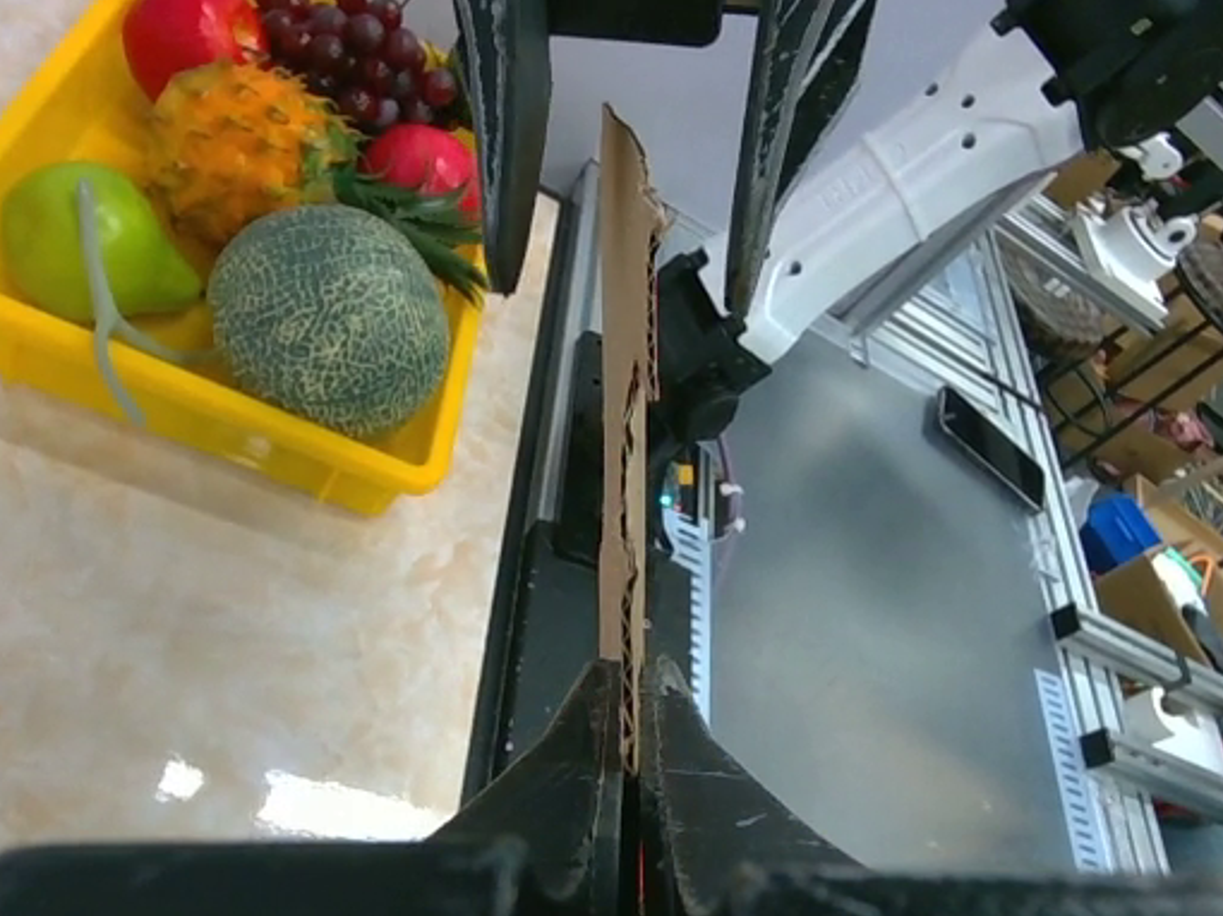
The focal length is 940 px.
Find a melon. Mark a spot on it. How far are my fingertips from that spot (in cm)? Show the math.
Where the fingertips would meet: pixel (634, 683), depth ≈ 14.9 cm
Melon: pixel (332, 332), depth ≈ 42.5 cm
Ahead = object depth - fingertip depth = 42.5 - 14.9 = 27.6 cm
Right of the fingertips ≈ -13.6 cm
Down from the fingertips ≈ -12.4 cm
Distance = sqrt(ahead^2 + right^2 + down^2) = sqrt(27.6^2 + (-13.6)^2 + (-12.4)^2) = 33.2 cm
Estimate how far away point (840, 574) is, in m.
0.715
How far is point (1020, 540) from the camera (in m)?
0.890
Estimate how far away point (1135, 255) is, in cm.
133.6
